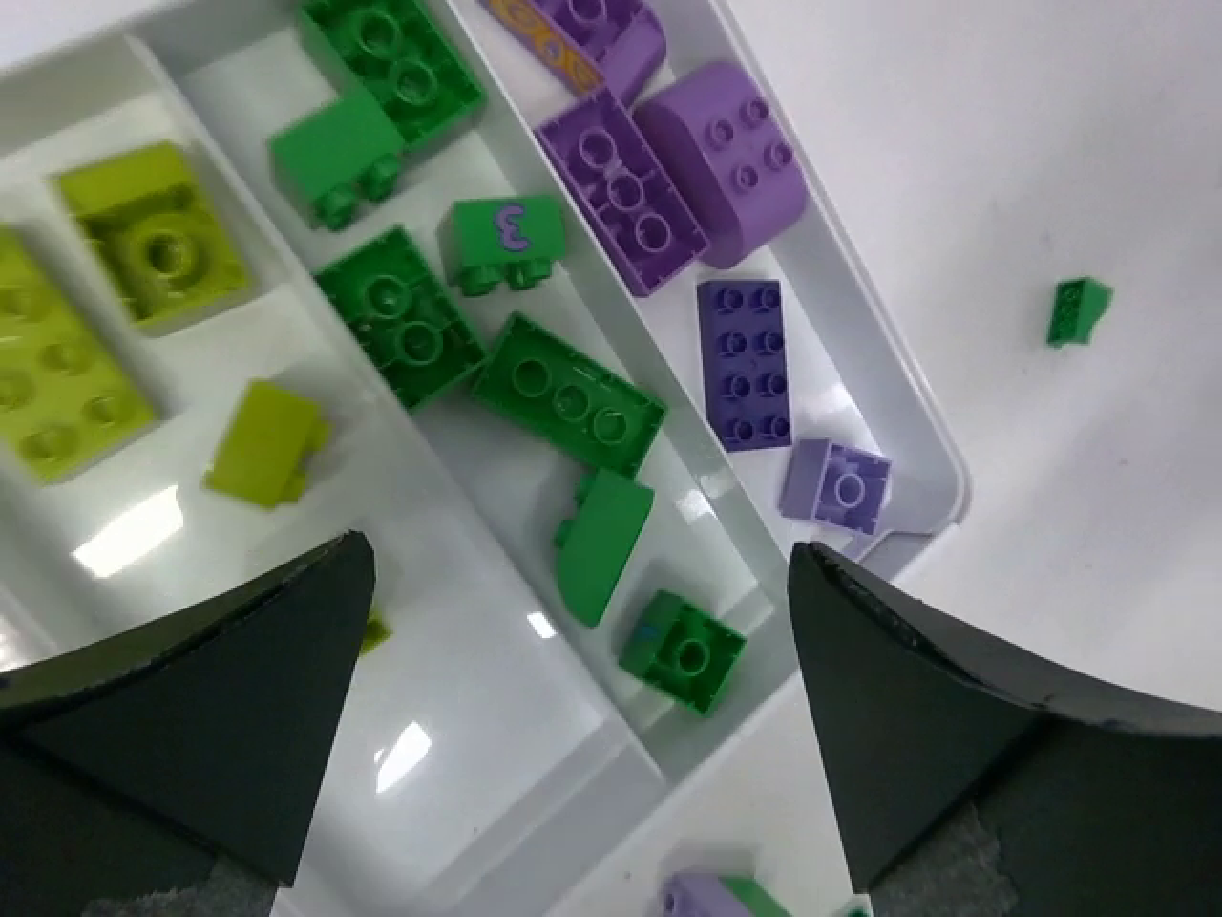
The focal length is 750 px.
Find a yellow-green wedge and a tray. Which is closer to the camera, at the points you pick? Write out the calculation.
Yellow-green wedge: at (264, 444), depth ≈ 19.8 cm
Tray: at (938, 488), depth ≈ 29.5 cm
Depths: 19.8 < 29.5
Closer: yellow-green wedge
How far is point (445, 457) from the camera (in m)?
0.247
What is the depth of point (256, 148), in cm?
22.3
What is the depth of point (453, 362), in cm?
23.2
